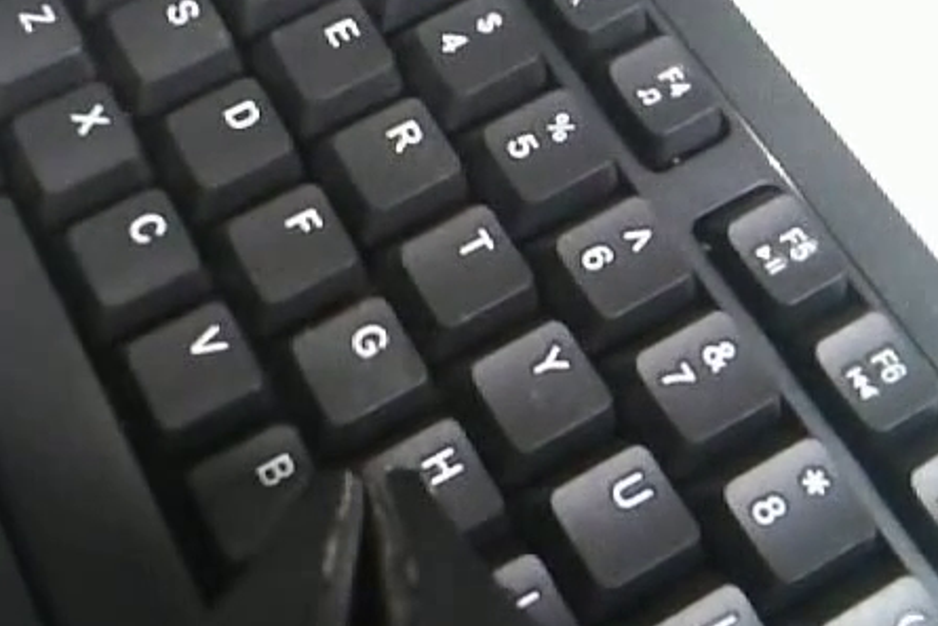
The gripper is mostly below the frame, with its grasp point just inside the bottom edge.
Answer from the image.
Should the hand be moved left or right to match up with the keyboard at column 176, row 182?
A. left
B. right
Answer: A.
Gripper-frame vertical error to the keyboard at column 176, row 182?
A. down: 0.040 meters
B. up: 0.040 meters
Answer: B.
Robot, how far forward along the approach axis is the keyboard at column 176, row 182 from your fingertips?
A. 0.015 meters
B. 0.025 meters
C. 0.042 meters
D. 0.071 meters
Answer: C.
